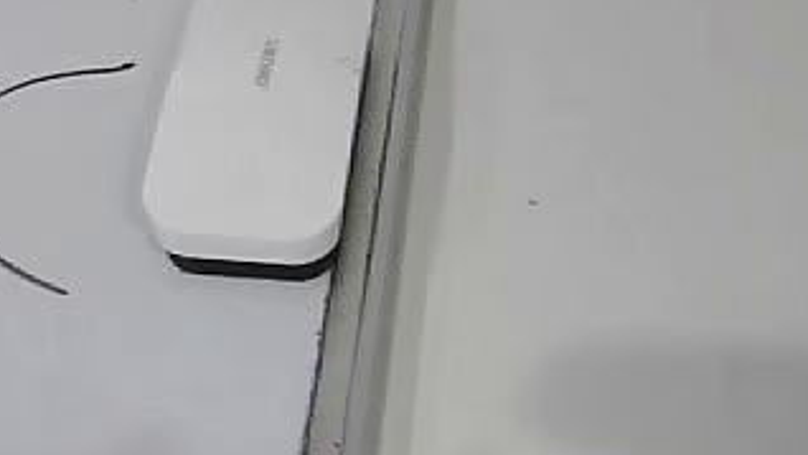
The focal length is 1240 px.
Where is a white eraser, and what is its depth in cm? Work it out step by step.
Location: (260, 113)
Endpoints: (166, 98), (355, 127)
Size in the image = sqrt((355 - 166)^2 + (127 - 98)^2) = 191 px
Physical size: about 6.3 cm
Distance = focal length * physical size / size in the image = 1240 * 6.3 / 191 = 40.9 cm
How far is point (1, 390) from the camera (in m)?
0.383
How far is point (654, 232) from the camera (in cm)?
42.8
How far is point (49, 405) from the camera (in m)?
0.379
